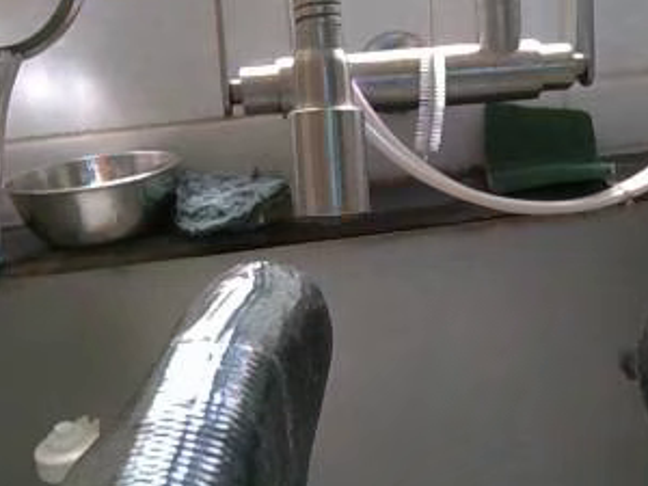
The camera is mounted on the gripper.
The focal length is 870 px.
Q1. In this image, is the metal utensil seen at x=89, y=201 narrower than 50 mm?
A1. No

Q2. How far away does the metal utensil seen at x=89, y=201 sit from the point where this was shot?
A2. ~419 mm

